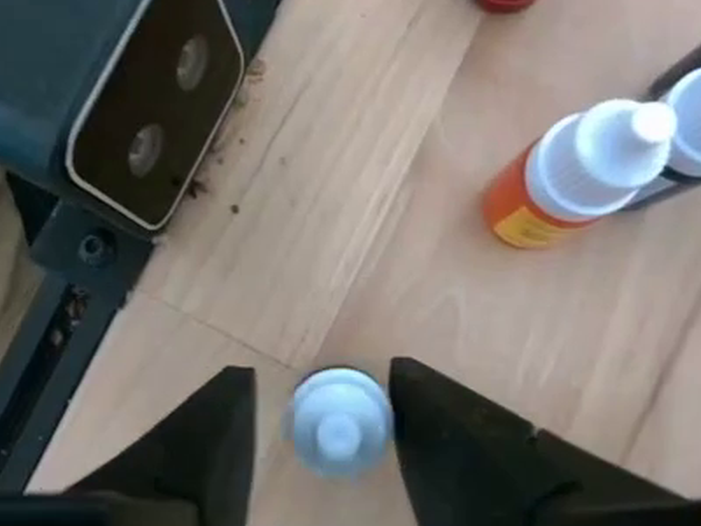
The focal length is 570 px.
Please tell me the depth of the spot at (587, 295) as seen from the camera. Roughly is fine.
I'd estimate 5 in.
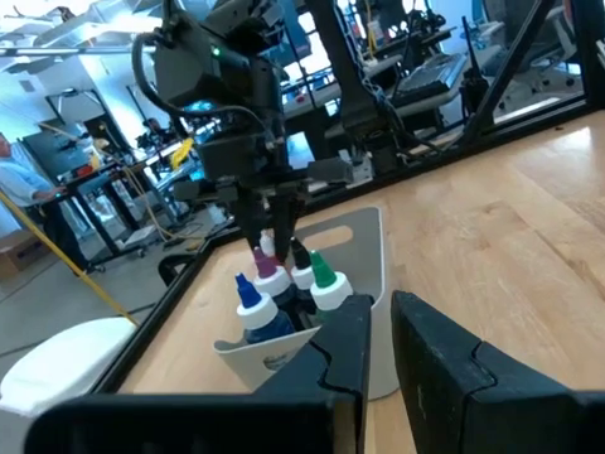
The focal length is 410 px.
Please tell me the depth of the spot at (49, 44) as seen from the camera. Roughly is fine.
I'd estimate 181 in.
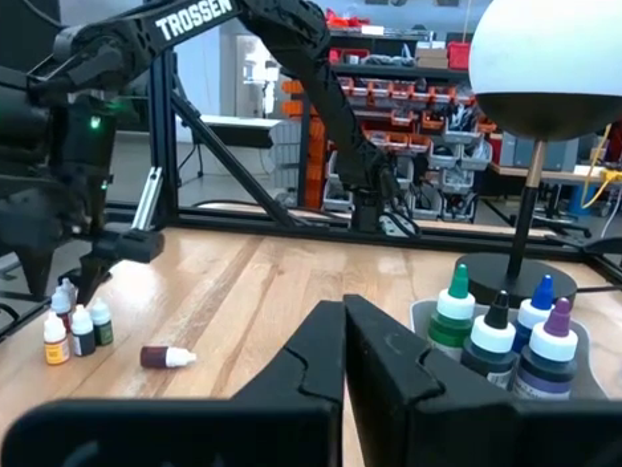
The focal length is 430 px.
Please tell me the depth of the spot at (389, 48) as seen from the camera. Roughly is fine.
I'd estimate 91 in.
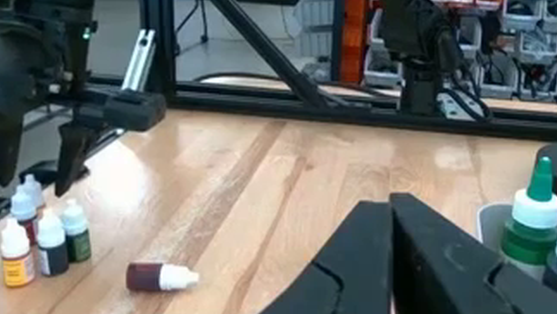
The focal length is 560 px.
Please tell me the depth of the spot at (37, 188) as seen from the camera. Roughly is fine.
I'd estimate 18 in.
